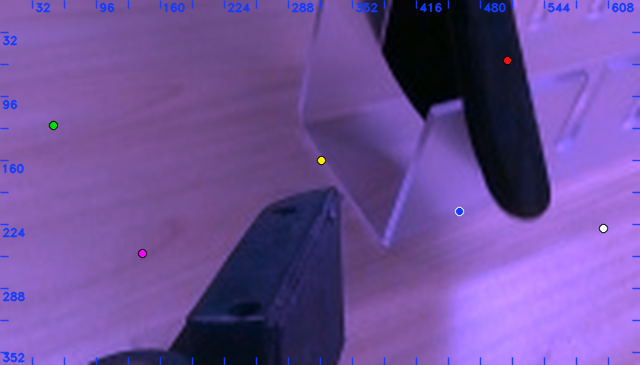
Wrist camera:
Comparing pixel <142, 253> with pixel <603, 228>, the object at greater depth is pixel <603, 228>.
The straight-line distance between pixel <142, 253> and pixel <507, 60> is 0.14 m.
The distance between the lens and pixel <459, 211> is 0.27 m.
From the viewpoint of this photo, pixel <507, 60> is 0.16 m away.
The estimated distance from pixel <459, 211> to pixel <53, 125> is 0.14 m.
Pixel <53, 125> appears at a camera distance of 0.28 m.
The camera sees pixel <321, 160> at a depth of 0.28 m.
